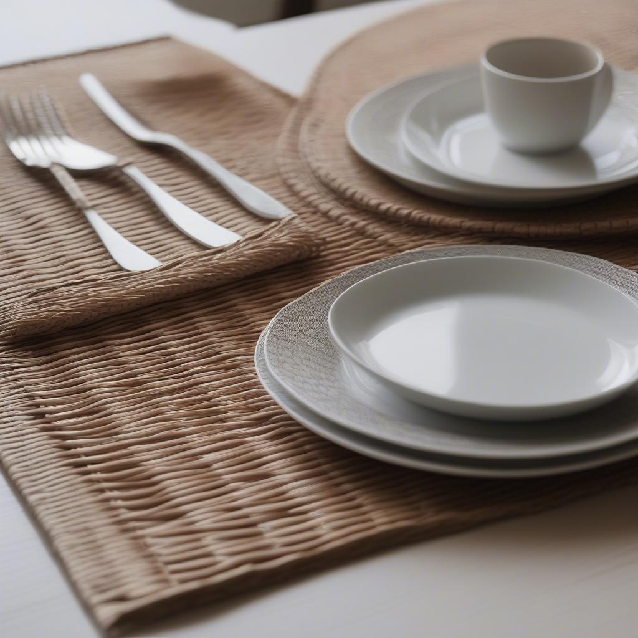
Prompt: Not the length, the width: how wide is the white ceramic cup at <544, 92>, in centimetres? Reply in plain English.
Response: To grasp the white ceramic cup at <544, 92>, the gripper must open about 8.5 centimeters.

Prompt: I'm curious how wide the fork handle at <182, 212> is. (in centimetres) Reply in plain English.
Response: The fork handle at <182, 212> has a width of 1.5 centimeters.

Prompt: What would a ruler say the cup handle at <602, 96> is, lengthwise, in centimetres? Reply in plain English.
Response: Tip to tip, the cup handle at <602, 96> measures about 4.6 centimeters.

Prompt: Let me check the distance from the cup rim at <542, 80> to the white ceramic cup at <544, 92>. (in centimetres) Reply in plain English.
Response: The distance from the cup rim at <542, 80> to the white ceramic cup at <544, 92> is 0.9 centimeters.

